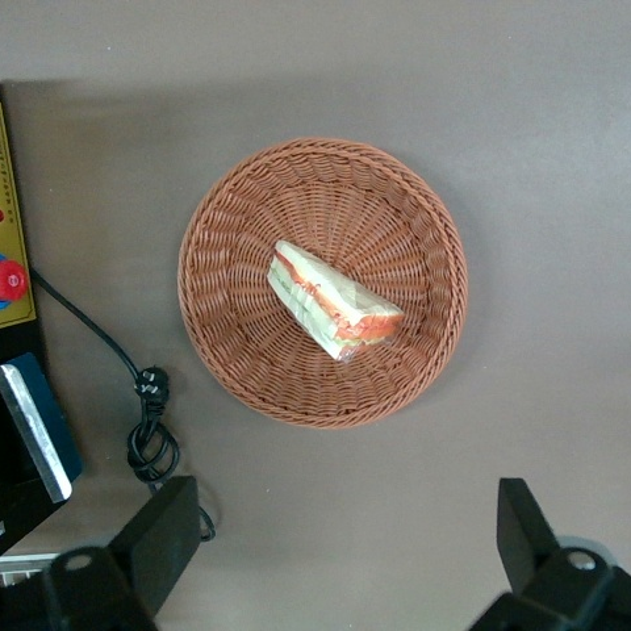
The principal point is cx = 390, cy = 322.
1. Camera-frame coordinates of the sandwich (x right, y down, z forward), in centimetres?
(-5.2, -1.9, 46.0)
